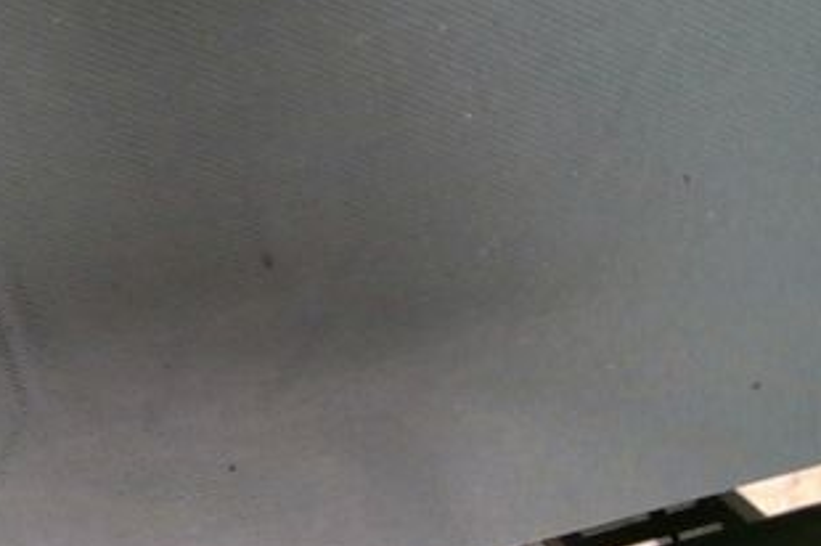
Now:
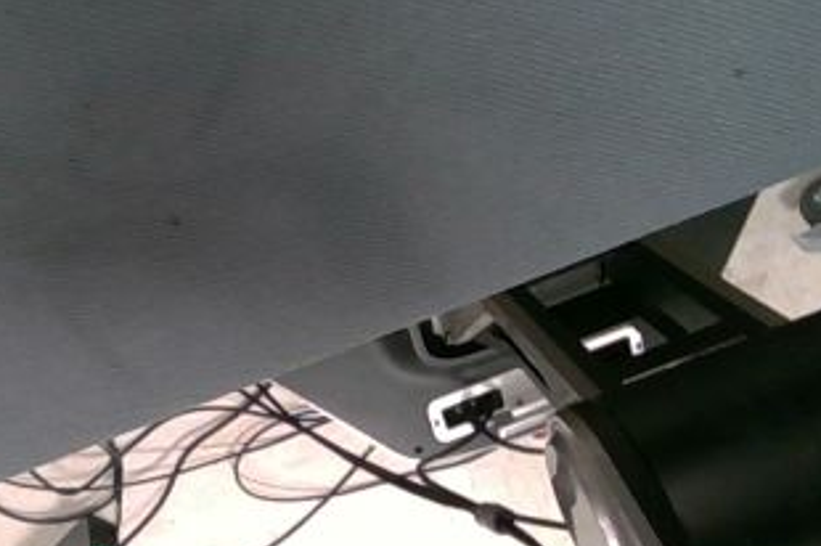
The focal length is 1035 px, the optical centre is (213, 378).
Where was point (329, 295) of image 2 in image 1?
[363, 540]
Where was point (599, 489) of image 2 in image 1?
out of view
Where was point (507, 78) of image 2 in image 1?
[549, 375]
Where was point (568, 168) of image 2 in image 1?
[594, 452]
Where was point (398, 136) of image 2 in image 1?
[446, 414]
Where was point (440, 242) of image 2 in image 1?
[471, 504]
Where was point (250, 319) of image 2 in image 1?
out of view
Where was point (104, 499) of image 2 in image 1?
out of view
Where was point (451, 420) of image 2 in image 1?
out of view
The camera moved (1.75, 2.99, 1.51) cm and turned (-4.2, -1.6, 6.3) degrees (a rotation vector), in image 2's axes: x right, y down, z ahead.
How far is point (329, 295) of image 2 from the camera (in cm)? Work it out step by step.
Same point in image 1: (363, 540)
Lens distortion: small
Without the rotation = (363, 540) rotated by (4.2, 1.6, -6.3) degrees = (404, 445)
Parallax in y = 445 - 295 = 150 px
Pixels from centre = 445 - 378 = 67 px
Depth = (focal length * move down - pixels from centre * move ahead) / parallax = (1035 * 2.99 - 67 * 1.51) / 150 = (3094.65 - 101.17) / 150 = 2993.48 / 150 = 20.0 cm
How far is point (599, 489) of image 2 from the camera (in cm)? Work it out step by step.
Same point in image 1: out of view, so can't triangulate
Depth ~ 48.6 cm
